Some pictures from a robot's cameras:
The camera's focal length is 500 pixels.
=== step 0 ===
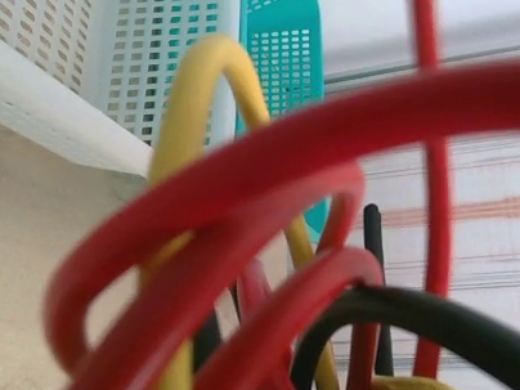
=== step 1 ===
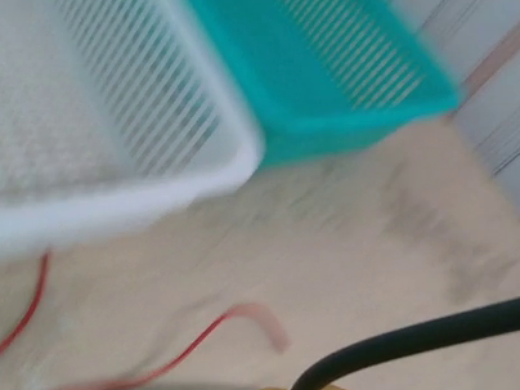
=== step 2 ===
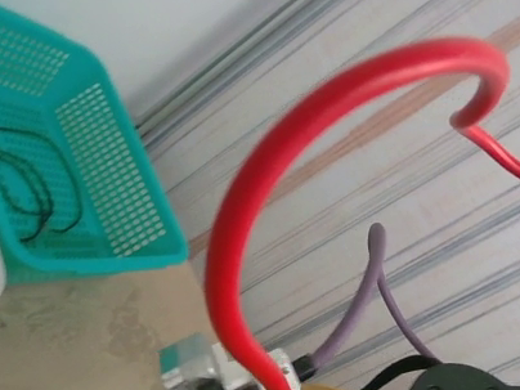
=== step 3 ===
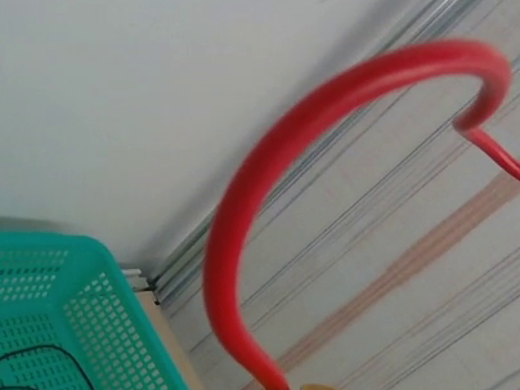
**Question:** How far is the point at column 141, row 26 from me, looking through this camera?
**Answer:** Around 534 mm

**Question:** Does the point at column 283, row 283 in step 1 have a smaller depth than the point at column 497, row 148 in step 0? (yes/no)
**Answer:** Yes

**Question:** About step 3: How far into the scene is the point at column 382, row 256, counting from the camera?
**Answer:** Around 719 mm

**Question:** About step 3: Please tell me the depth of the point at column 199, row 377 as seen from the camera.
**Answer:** Around 837 mm

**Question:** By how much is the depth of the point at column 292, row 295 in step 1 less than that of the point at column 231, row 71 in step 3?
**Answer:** 285 mm

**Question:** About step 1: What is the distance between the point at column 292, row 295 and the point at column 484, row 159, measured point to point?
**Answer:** Around 460 mm

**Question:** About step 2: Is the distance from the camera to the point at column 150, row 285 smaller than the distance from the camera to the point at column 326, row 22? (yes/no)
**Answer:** Yes

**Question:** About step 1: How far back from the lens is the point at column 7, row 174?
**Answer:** Around 338 mm

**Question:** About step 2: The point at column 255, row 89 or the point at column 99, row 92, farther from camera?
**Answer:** The point at column 255, row 89

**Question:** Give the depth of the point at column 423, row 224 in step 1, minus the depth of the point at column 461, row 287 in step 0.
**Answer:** -223 mm

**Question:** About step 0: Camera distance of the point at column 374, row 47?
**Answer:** Around 886 mm

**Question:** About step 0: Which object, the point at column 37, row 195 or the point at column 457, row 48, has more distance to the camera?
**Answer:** The point at column 457, row 48

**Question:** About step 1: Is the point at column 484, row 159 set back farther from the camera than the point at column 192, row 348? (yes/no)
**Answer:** Yes

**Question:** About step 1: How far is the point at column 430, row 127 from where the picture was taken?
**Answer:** Around 643 mm

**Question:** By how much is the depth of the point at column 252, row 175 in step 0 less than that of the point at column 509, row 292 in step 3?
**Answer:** 574 mm

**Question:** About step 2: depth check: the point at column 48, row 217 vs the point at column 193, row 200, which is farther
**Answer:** The point at column 193, row 200

